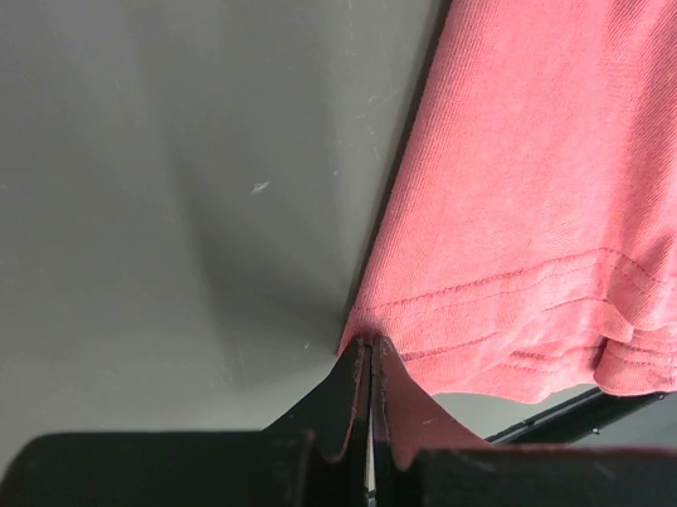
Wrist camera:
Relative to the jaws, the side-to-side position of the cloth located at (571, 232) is 6 cm right.
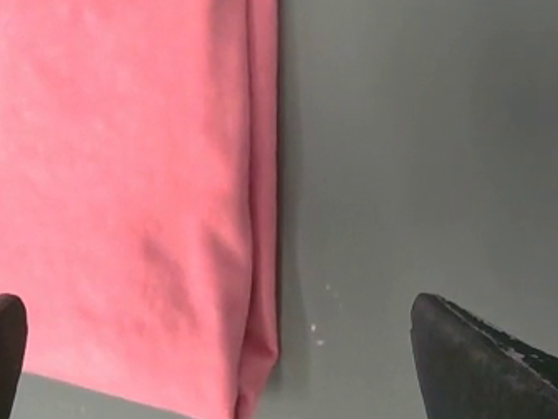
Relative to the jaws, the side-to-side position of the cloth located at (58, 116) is 6 cm left.
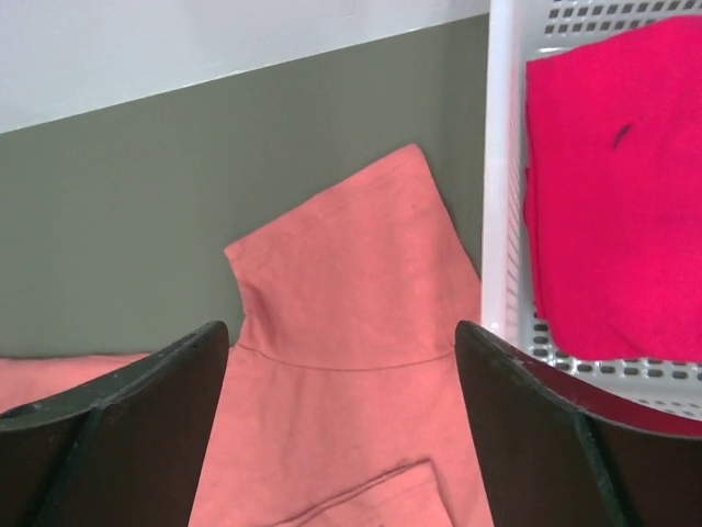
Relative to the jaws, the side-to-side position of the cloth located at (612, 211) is 18 cm right.
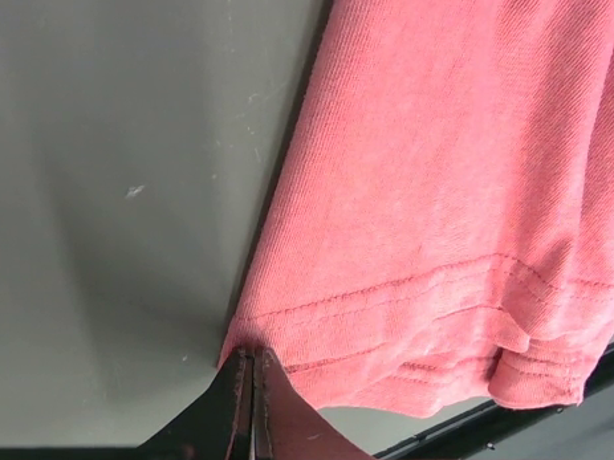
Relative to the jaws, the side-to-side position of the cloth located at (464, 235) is 6 cm right.
